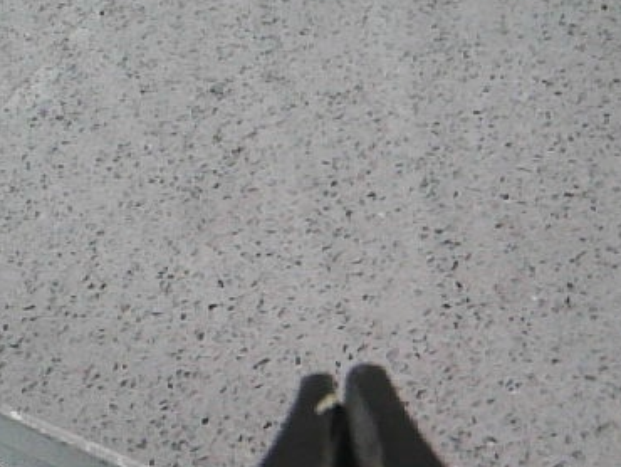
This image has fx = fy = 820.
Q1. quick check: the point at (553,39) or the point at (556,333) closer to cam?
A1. point at (556,333)

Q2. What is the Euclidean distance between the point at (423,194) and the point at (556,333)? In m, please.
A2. 0.067

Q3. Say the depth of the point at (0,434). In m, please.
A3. 0.278

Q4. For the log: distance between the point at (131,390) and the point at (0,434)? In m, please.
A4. 0.060

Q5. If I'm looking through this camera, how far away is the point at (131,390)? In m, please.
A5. 0.248

